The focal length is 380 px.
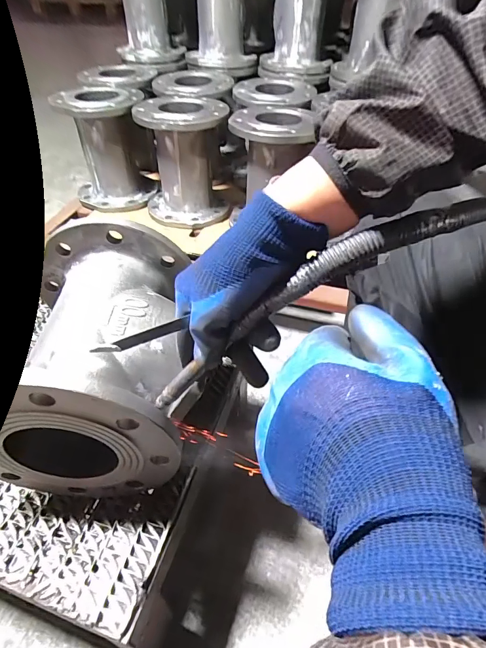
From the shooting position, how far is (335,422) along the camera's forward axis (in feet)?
0.548

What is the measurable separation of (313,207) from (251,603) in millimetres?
542

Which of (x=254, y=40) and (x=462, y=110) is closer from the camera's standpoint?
(x=462, y=110)

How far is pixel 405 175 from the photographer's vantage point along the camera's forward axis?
22.6cm

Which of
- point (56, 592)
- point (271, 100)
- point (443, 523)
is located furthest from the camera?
point (271, 100)

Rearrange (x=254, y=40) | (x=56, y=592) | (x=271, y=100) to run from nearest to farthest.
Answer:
(x=56, y=592)
(x=271, y=100)
(x=254, y=40)

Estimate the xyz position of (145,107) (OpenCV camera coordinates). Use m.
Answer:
(-0.212, -0.471, 0.826)

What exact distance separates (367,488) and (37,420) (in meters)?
0.269

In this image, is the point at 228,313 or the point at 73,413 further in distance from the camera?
the point at 73,413

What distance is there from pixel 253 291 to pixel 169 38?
4.126 feet

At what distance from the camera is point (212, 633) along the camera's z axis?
506 millimetres

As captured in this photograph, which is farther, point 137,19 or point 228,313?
point 137,19

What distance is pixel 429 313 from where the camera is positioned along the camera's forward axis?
39.7 centimetres

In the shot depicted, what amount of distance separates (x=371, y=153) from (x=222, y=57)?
1084 millimetres

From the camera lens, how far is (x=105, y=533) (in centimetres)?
40.7

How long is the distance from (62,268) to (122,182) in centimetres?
58.4

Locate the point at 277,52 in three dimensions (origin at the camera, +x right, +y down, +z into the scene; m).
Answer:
(0.102, -0.807, 1.126)

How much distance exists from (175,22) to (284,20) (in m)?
0.341

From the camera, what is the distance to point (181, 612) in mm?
515

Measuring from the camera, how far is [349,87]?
0.246 meters

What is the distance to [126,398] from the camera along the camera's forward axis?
30.3cm

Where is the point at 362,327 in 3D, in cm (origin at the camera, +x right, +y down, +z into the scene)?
(6.7, 0.2, 21.3)

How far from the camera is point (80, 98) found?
34.09 inches
